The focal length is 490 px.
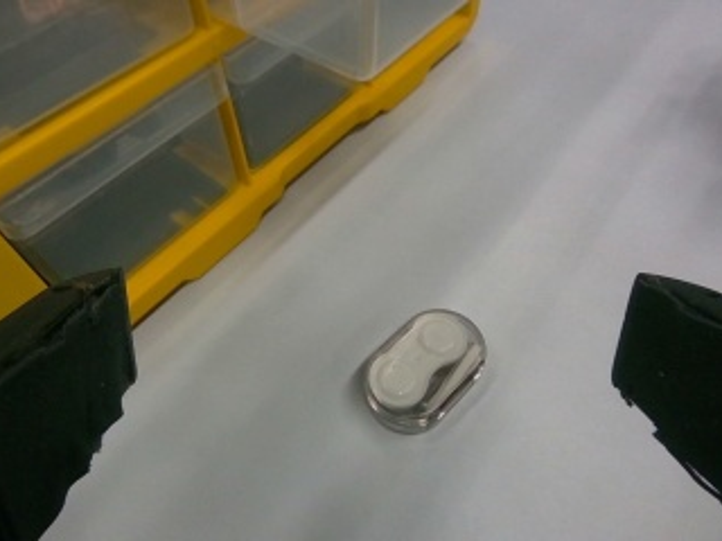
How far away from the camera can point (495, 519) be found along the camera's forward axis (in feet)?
0.689

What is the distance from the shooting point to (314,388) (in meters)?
0.242

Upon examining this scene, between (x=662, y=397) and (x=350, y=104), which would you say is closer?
(x=662, y=397)

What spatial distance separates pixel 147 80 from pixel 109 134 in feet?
0.091

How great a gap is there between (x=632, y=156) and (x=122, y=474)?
35.9 centimetres

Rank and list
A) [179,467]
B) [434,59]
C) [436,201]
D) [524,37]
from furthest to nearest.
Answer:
[524,37], [434,59], [436,201], [179,467]

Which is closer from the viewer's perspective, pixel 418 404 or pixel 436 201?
pixel 418 404

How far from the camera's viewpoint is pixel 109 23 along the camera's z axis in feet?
0.590

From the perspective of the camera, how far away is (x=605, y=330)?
10.36 inches

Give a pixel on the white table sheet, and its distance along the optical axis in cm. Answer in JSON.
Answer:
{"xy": [569, 170], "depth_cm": 33.3}

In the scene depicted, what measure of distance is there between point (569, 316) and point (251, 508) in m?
0.186

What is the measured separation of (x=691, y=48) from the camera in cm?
41.5

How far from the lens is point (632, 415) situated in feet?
0.777

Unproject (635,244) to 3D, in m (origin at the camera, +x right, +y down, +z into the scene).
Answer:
(0.159, -0.015, 0.296)

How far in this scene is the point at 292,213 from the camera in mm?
310

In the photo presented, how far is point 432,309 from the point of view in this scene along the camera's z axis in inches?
9.79

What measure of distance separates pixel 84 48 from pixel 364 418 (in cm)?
19.5

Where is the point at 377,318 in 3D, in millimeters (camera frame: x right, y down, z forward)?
(9, 26, 266)
